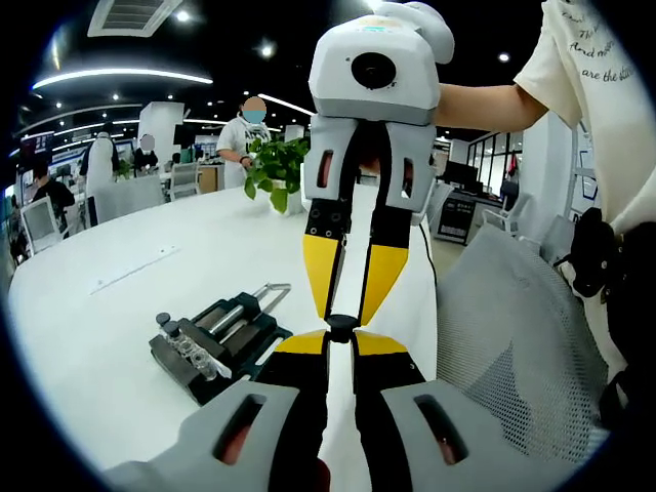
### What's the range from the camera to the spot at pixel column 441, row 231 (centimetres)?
307.6 cm.

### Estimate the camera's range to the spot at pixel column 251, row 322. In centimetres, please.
24.1 cm.

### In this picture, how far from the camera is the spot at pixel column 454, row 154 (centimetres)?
508.2 cm.

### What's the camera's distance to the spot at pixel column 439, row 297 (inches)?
14.5 in.

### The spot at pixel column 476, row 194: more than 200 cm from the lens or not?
Yes.

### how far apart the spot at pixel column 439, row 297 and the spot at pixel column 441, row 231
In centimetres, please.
307.3 cm.

